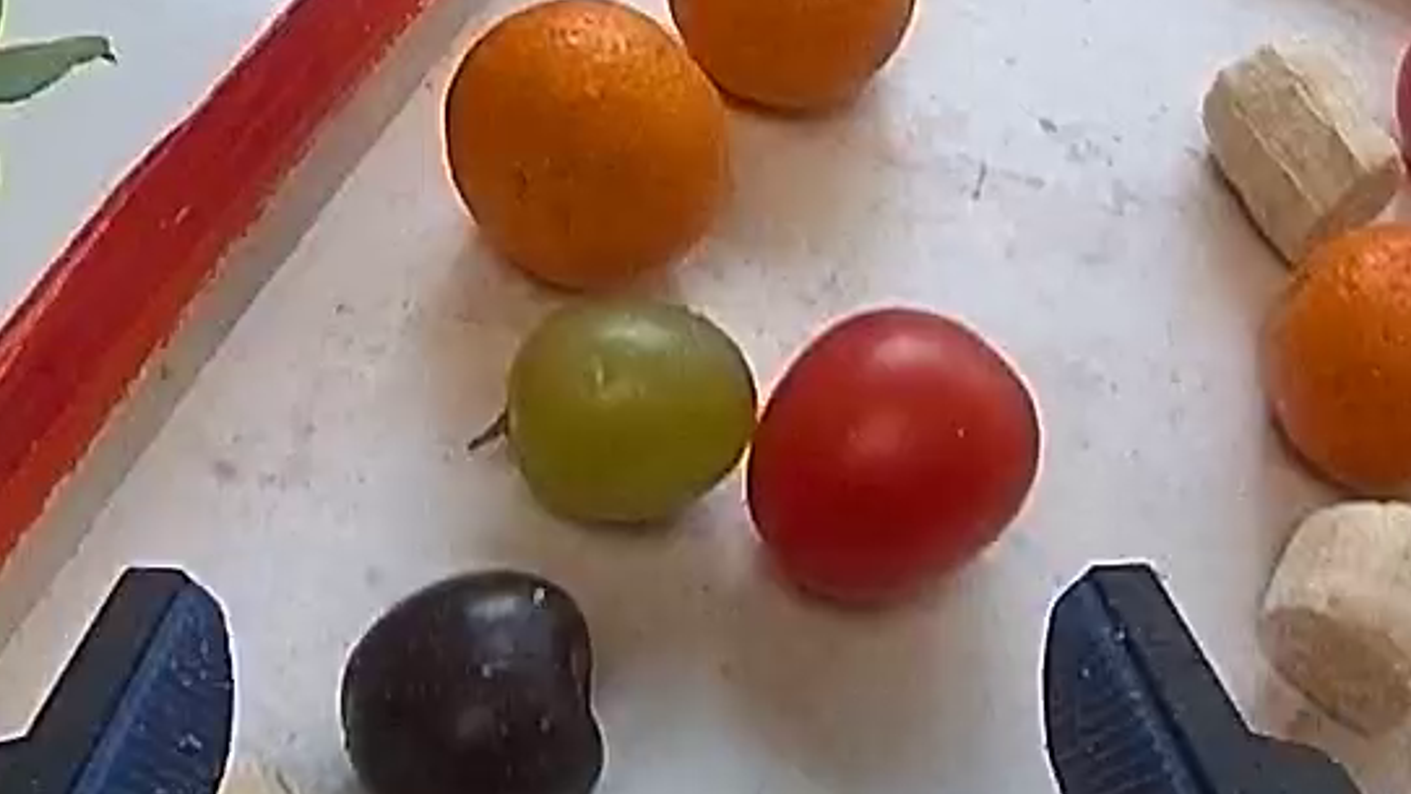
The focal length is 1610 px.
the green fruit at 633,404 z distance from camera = 17.5 cm
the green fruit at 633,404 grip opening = 2.8 cm
